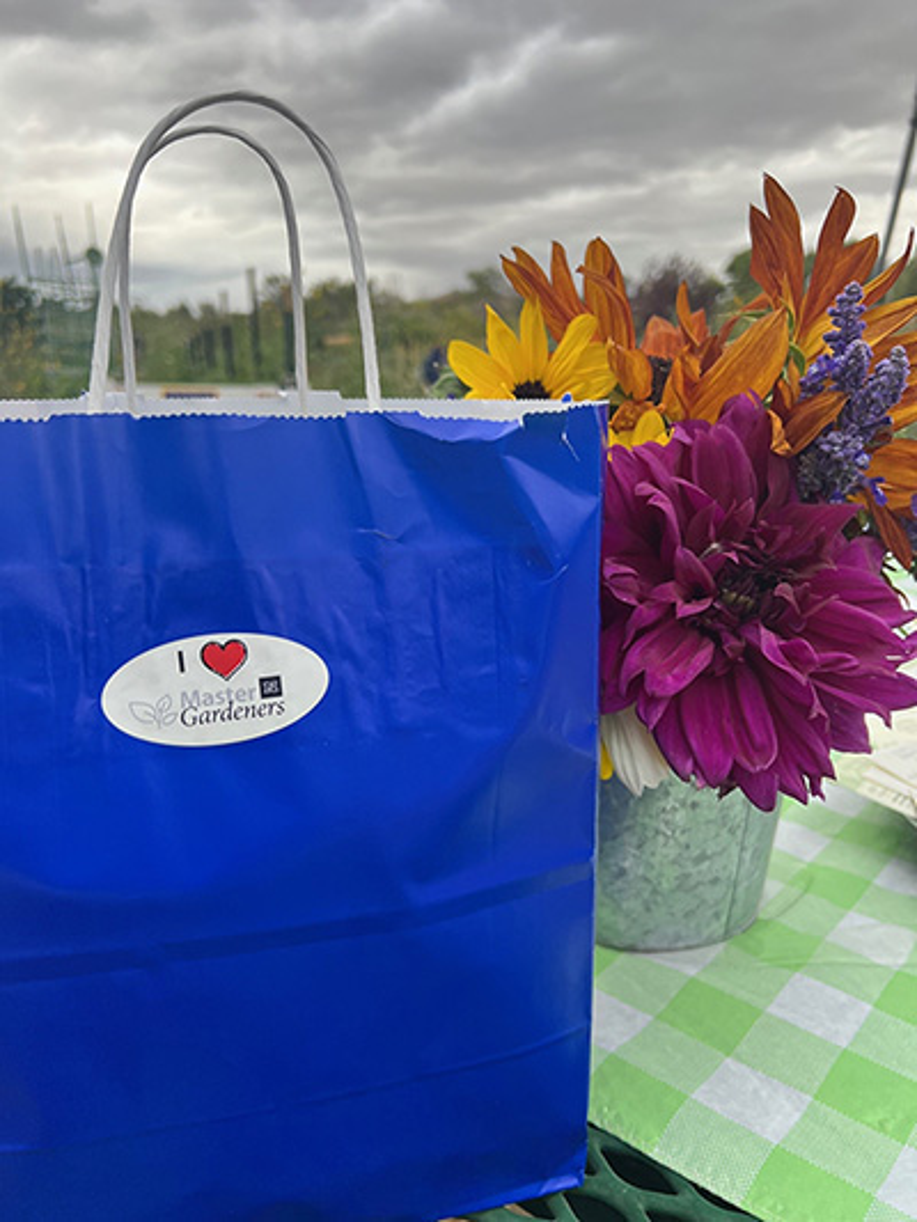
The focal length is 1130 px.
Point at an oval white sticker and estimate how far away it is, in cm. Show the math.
Pixel: (214, 688)
Edge pixels: (102, 705), (326, 675)
Span in pixels = sqrt((326 - 102)^2 + (705 - 675)^2) = 226 px
Physical span ≈ 6.7 cm
Depth = focal length * physical span / span in pixels = 1130 * 6.7 / 226 = 33.5 cm
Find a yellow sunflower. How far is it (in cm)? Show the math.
Pixel: (533, 361)
Edge pixels: (448, 356), (606, 363)
Span in pixels = sqrt((606 - 448)^2 + (363 - 356)^2) = 158 px
Physical span ≈ 6.1 cm
Depth = focal length * physical span / span in pixels = 1130 * 6.1 / 158 = 43.6 cm
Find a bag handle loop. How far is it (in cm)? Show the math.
Pixel: (127, 218)
Edge pixels: (106, 255), (356, 223)
Span in pixels = sqrt((356 - 106)^2 + (255 - 223)^2) = 252 px
Physical span ≈ 7.9 cm
Depth = focal length * physical span / span in pixels = 1130 * 7.9 / 252 = 35.4 cm
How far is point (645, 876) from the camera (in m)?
0.489
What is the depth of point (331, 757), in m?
0.348
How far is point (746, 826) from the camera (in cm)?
48.7
